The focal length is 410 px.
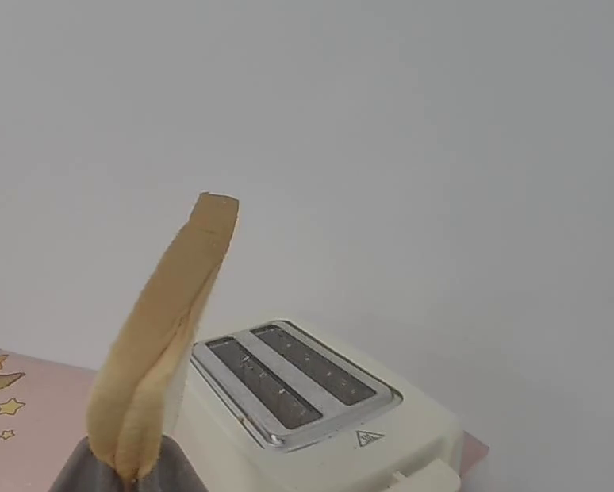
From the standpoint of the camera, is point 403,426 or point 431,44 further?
point 431,44

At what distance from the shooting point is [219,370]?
29.9 centimetres

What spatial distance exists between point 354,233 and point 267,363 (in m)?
0.192

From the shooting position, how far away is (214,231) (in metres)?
0.093

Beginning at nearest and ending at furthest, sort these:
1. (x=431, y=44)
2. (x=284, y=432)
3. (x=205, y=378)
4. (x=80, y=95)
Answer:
(x=284, y=432) < (x=205, y=378) < (x=431, y=44) < (x=80, y=95)

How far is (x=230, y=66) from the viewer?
0.426m

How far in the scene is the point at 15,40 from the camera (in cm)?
43.9

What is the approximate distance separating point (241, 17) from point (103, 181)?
265 mm

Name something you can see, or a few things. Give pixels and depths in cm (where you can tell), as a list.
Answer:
- bread [160, 341]
- toaster [323, 468]: 20.5 cm

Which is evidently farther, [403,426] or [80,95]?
[80,95]

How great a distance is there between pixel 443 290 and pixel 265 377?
9.44 inches

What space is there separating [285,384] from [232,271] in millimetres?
225

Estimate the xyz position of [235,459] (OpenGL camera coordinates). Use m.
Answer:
(-0.034, -0.123, -0.225)

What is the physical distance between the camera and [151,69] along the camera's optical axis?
17.15 inches

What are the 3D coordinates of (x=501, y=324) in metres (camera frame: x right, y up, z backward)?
(0.210, -0.081, -0.452)

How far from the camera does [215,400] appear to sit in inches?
10.40

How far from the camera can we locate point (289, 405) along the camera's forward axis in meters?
0.258

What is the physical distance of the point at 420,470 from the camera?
0.211 m
